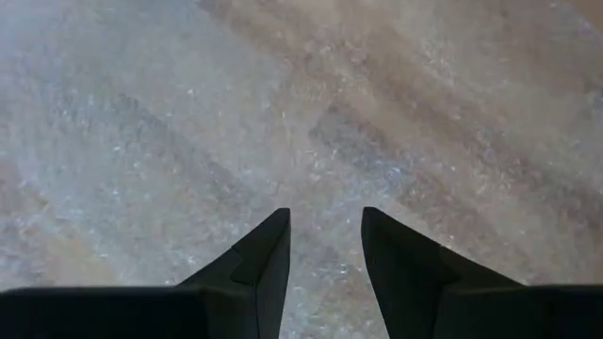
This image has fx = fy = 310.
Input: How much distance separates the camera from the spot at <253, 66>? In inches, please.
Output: 6.8
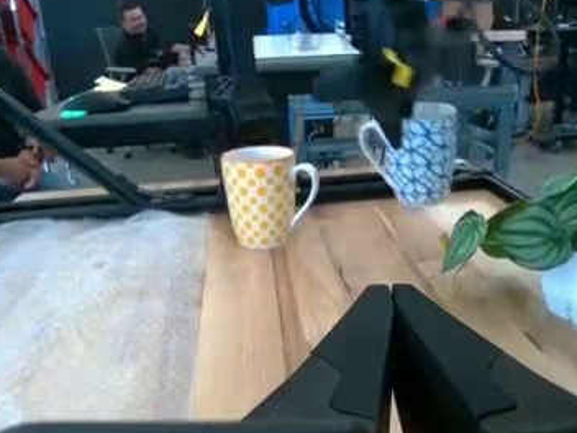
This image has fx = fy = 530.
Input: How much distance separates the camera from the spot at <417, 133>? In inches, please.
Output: 21.2
